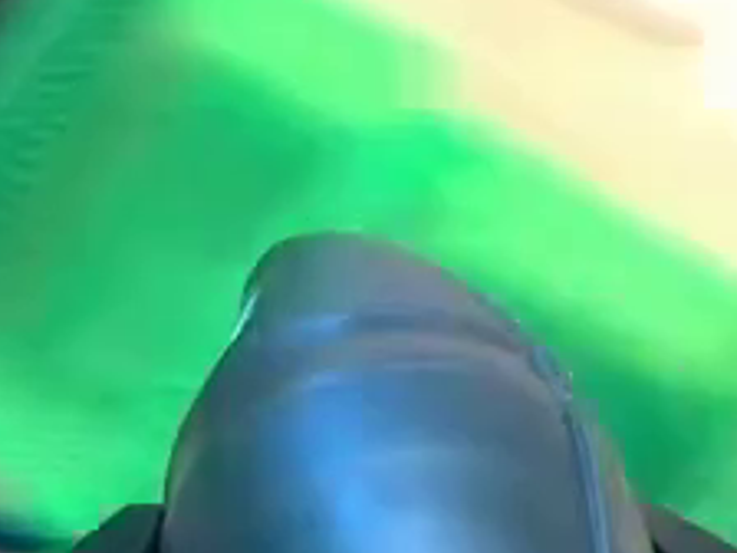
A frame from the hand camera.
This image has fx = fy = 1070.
how far away is point <284, 492> from the camera in this shot
(Unit: centimetres) Just the number. 7.8
Point <669, 307> and point <495, 422>: which of them is farther from the lens? point <669, 307>
Give me the depth of point <630, 314>. (Unit: centimetres) Just the number. 27.5
From this vantage point, how far off is point <518, 57>? (Unit: centimetres) Just the number. 32.6
